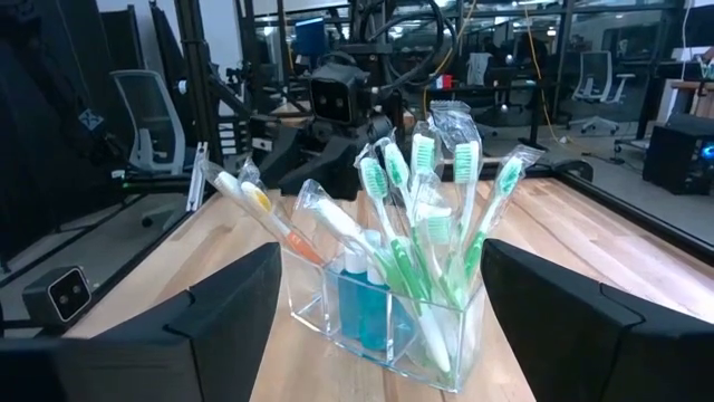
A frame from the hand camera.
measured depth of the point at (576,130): 484 cm
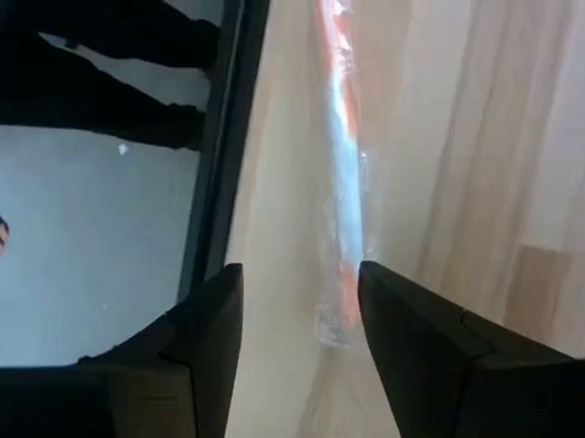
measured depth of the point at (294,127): 14 cm
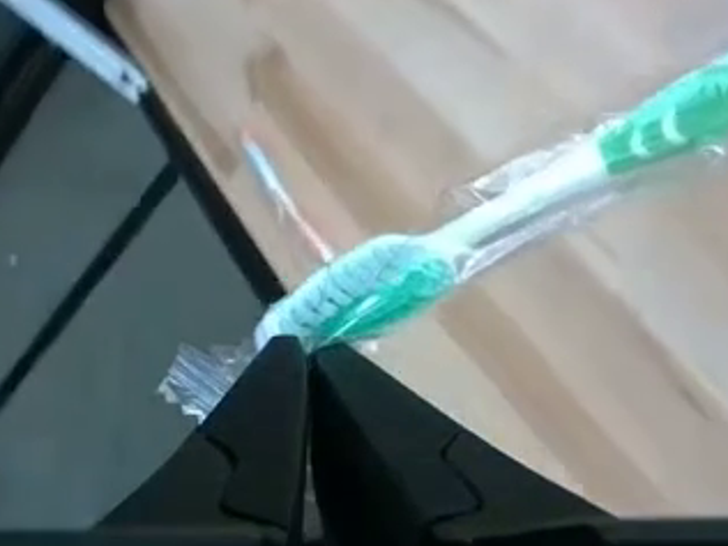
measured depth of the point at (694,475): 34 cm
